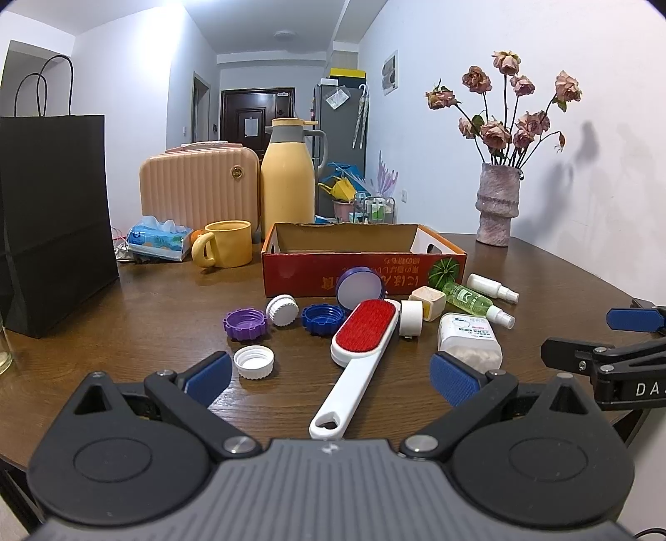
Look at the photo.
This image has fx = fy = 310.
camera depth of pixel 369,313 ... 373 mm
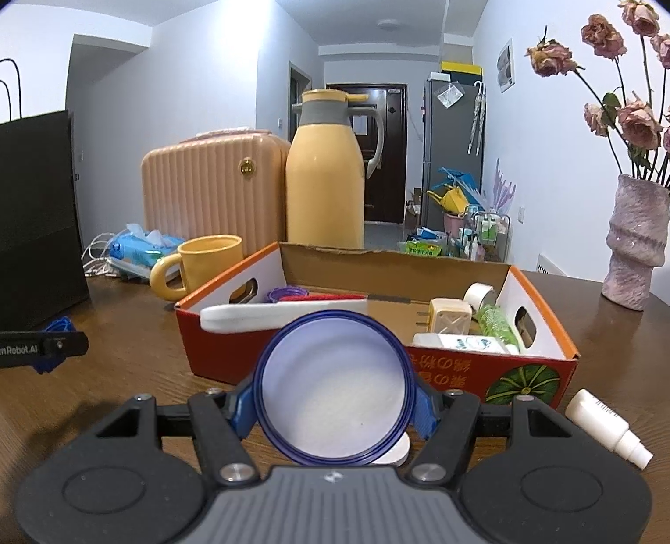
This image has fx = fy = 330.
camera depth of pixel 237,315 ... 191 mm
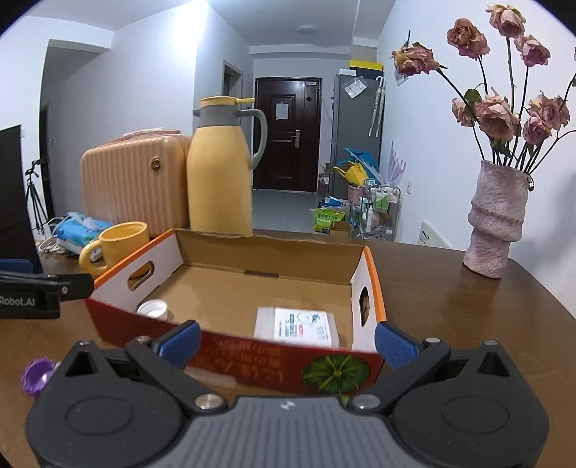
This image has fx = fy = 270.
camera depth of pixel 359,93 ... 2467 mm
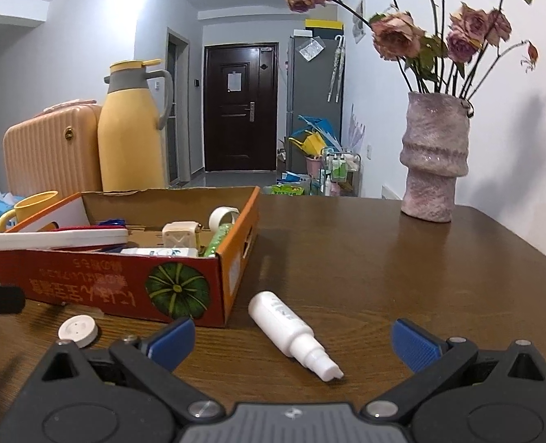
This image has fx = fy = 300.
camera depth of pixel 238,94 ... 4484 mm
